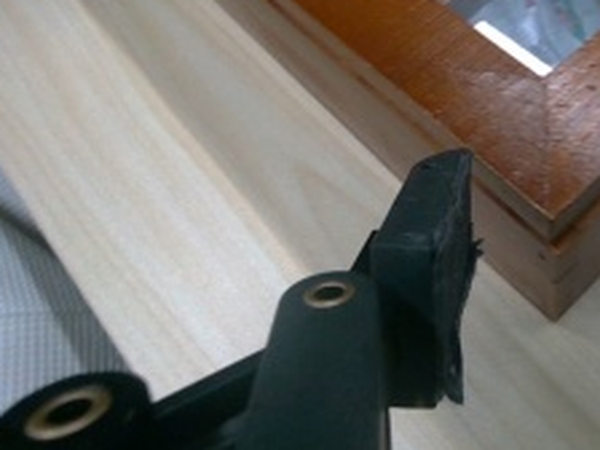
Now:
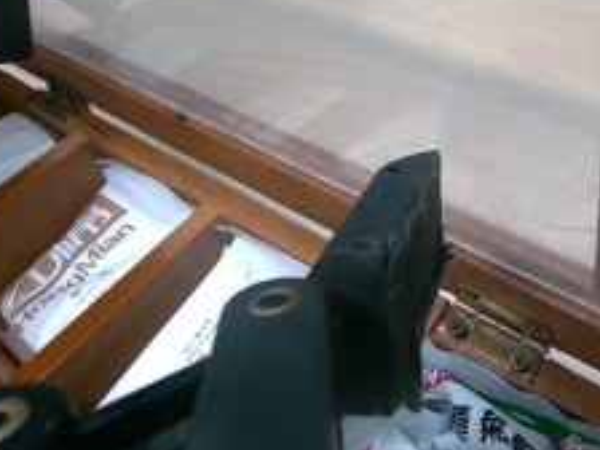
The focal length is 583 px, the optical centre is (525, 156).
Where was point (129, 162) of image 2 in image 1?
out of view
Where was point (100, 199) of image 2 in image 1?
out of view
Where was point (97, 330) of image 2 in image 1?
out of view
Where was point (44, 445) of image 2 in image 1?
on the gripper
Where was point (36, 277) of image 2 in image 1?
out of view
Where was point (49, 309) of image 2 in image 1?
out of view
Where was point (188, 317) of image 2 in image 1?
out of view
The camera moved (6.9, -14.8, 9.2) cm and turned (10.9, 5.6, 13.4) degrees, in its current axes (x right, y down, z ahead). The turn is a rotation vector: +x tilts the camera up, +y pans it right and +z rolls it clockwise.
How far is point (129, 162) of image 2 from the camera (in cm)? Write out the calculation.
In image 1: out of view, so can't triangulate
Depth by eye ≈ 17.1 cm
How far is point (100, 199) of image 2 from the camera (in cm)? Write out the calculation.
In image 1: out of view, so can't triangulate
Depth by eye ≈ 18.0 cm
